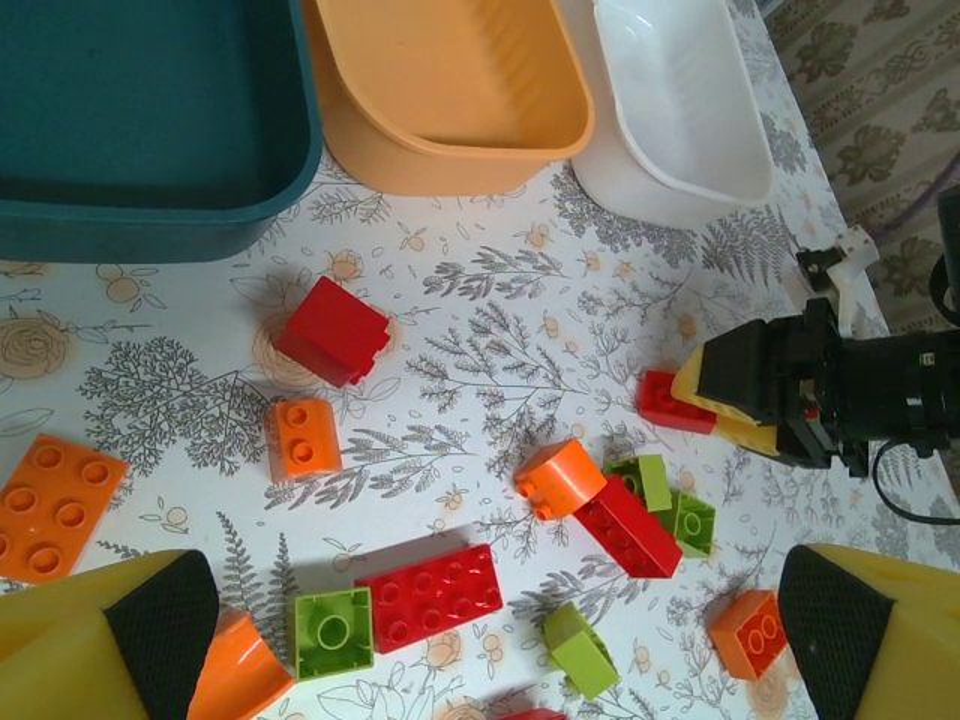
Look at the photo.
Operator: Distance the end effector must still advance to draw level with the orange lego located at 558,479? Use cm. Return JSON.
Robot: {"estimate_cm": 18.3}
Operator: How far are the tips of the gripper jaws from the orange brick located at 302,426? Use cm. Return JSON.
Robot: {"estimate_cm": 17.1}
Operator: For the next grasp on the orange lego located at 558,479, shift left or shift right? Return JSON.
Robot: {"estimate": "right"}
